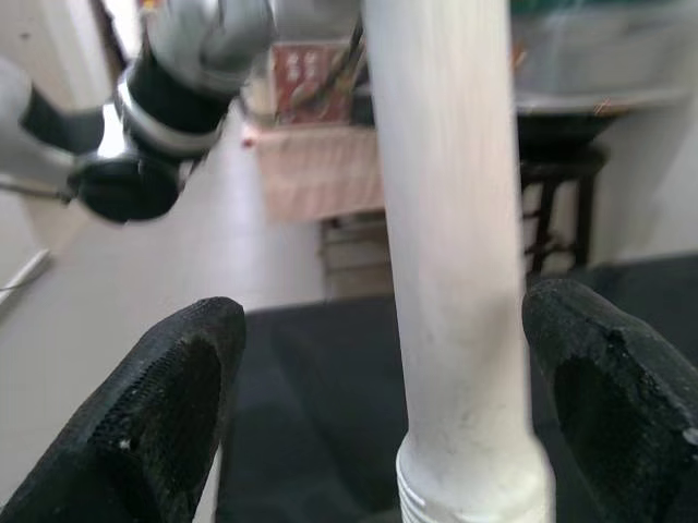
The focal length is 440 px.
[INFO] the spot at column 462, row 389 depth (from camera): 10.7 centimeters
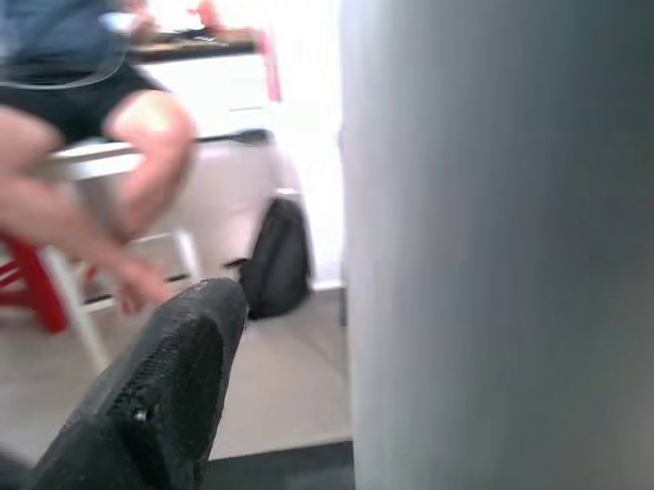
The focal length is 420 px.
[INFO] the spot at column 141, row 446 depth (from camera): 6.0 centimeters
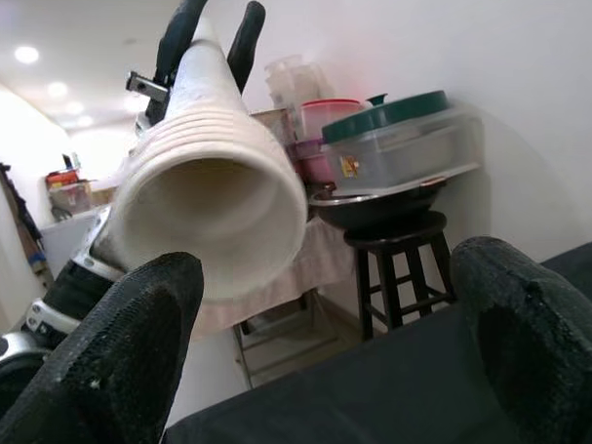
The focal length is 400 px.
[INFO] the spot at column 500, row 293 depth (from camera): 7.6 centimeters
